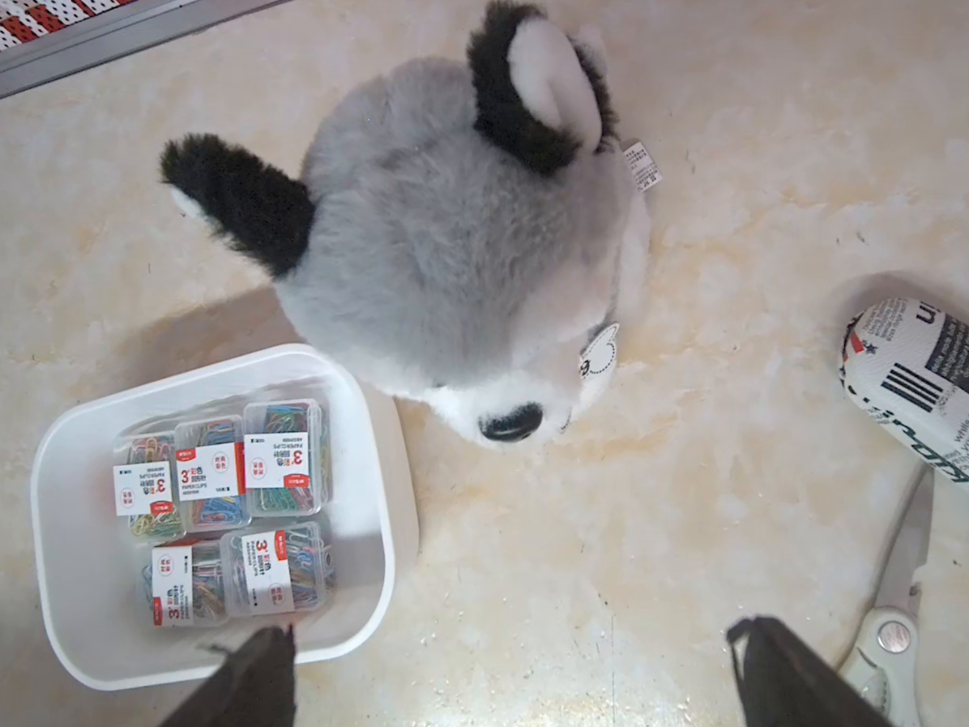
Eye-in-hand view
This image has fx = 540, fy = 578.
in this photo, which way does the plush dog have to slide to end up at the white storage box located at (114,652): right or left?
Left.
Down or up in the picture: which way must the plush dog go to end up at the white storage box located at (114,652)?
Down.
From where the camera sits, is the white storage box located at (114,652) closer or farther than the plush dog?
Farther.
